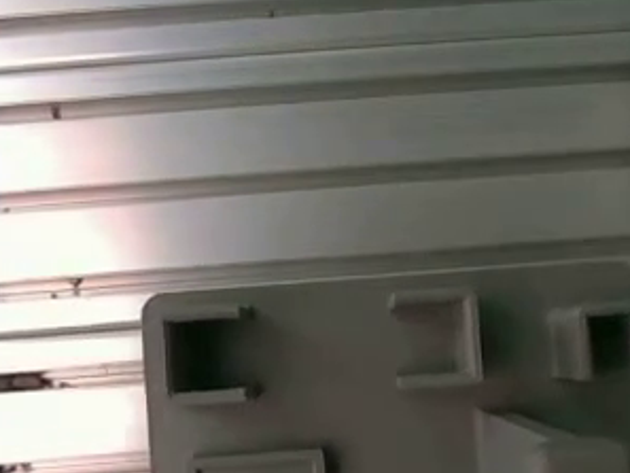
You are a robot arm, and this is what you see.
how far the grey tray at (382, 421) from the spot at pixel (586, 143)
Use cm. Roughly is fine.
15 centimeters
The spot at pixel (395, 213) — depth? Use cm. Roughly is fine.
38 centimeters
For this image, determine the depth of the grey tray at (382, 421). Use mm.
358 millimeters
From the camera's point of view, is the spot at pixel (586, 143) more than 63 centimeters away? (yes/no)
no
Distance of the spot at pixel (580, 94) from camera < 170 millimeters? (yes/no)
no
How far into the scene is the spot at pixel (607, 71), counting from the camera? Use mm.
382 millimeters
